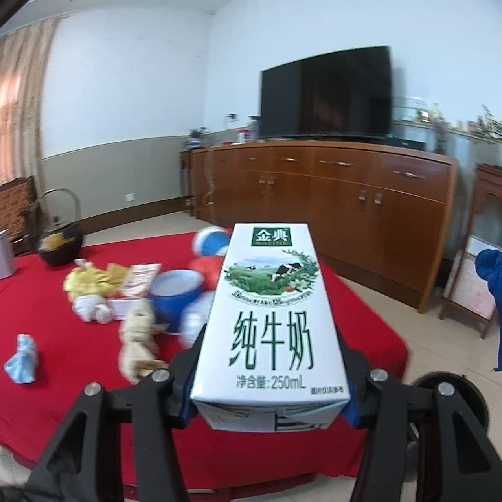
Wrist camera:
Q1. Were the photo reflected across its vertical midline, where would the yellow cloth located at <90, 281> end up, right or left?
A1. right

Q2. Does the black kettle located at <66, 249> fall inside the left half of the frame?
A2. yes

